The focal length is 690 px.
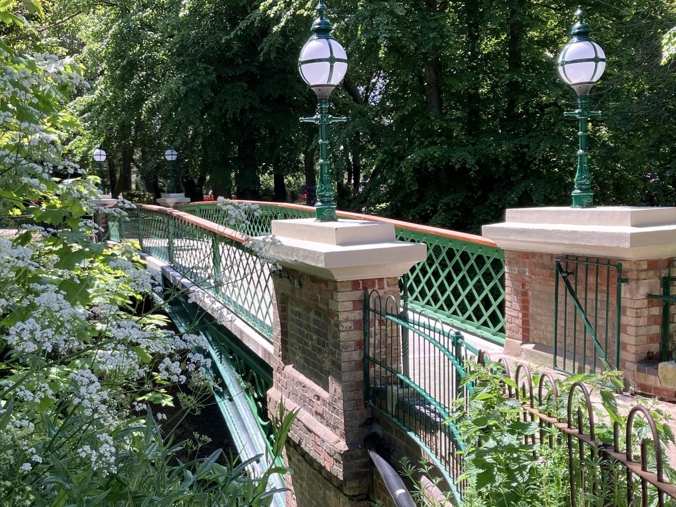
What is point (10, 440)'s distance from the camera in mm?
2326

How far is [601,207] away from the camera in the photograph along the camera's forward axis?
5348 mm

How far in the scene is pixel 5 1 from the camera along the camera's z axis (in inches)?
152

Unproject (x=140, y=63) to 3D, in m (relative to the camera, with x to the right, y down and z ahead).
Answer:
(-5.54, -5.34, 19.67)

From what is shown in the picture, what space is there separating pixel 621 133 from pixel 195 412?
1295 centimetres

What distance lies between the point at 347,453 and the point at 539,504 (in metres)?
2.32

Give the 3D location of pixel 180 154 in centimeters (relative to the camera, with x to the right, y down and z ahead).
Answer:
(-550, -348, 2446)

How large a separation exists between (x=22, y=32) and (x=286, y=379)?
12097mm

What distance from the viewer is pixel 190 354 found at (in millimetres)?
3053

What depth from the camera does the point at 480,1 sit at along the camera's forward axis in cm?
1439

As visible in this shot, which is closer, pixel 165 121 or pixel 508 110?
pixel 508 110

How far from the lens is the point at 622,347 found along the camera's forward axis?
5060 millimetres

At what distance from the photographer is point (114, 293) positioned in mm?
4527

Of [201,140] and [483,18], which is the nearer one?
[483,18]

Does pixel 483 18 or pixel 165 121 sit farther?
pixel 165 121

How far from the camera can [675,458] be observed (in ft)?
12.8

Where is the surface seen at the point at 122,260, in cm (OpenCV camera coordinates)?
(-90, 3, 293)

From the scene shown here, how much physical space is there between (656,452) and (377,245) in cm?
280

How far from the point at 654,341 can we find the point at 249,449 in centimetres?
538

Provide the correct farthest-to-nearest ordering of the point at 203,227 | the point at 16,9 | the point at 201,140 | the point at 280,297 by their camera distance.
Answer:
the point at 201,140 > the point at 16,9 > the point at 203,227 > the point at 280,297

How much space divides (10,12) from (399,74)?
10.8 meters

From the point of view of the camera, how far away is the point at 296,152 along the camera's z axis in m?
20.7

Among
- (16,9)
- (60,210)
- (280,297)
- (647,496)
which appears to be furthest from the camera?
(16,9)
